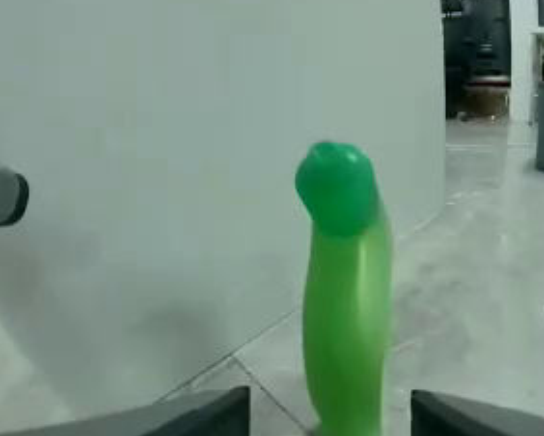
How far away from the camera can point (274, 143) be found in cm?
31.6

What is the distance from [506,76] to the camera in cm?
227.4

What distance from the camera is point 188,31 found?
24.1 centimetres

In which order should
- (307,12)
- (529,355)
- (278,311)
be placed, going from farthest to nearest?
(278,311) → (307,12) → (529,355)

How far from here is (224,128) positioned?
0.28 metres

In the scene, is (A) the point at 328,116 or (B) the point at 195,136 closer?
(B) the point at 195,136

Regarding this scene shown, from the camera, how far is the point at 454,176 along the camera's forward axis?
31.32 inches

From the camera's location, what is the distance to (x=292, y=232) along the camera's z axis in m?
0.36

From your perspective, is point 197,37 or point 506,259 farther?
point 506,259

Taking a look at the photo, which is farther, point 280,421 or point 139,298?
point 139,298

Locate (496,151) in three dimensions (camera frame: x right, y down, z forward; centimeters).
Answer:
(96.5, -32.0, 103.7)

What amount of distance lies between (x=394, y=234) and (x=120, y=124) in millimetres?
442

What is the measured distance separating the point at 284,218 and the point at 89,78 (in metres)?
0.24

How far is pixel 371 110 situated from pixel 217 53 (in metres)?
0.23

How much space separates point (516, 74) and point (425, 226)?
2.63 metres

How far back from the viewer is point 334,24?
0.32 metres

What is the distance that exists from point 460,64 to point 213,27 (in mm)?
3059

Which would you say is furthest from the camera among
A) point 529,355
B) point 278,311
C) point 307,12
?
point 278,311

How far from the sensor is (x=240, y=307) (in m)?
0.33

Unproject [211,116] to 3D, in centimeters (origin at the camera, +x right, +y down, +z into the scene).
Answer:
(-5.8, -9.4, 27.2)

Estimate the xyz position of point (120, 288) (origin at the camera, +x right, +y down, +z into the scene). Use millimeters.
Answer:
(-137, 60, 250)

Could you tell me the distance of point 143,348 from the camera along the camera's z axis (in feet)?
0.88

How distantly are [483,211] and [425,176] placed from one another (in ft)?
0.60
